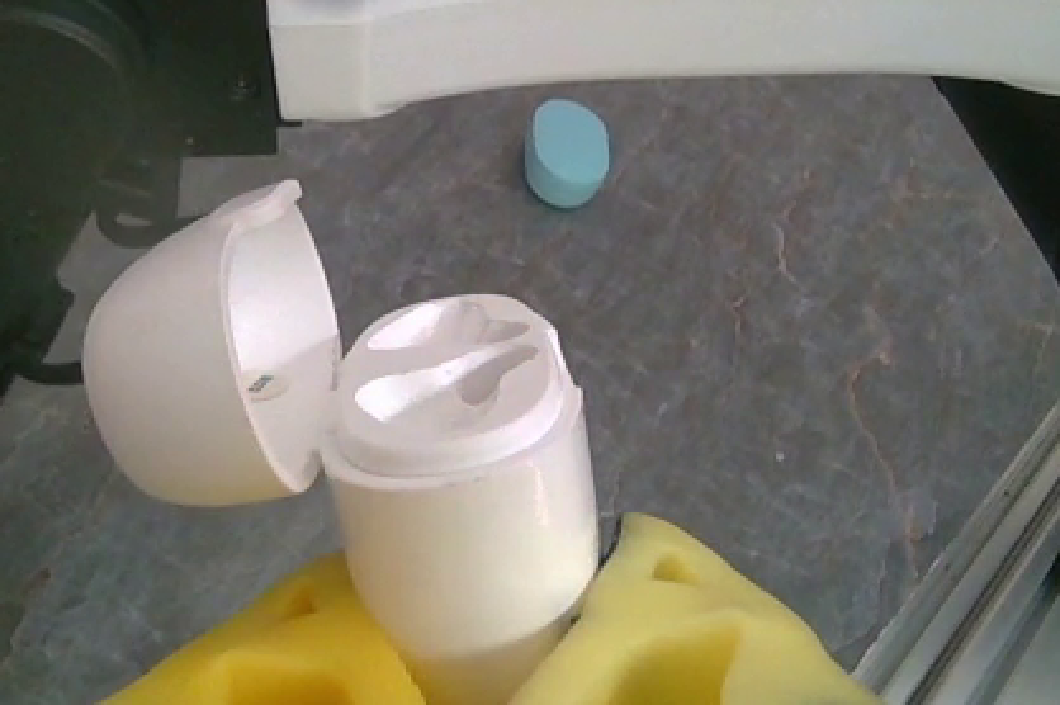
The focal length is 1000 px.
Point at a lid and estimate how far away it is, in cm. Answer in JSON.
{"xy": [214, 343], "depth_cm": 6.8}
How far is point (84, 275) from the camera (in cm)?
41.0
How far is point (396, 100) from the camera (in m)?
0.184
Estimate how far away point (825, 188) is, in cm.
57.5
